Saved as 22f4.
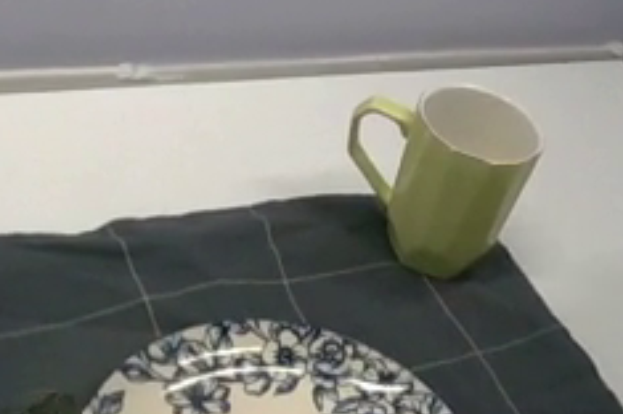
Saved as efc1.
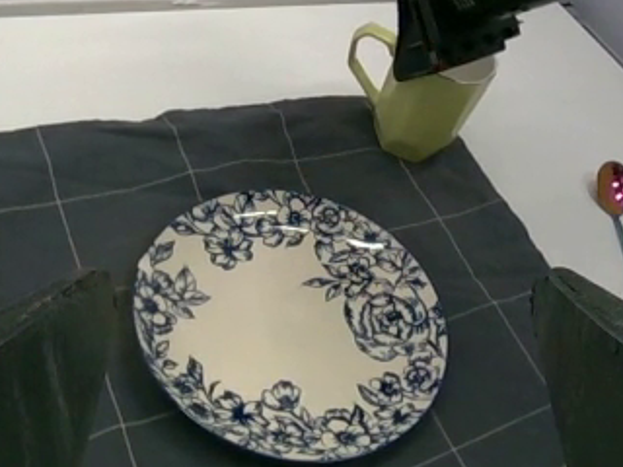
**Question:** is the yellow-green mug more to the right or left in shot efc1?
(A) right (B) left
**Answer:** A

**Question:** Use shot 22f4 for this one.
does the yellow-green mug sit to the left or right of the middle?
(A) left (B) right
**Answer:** B

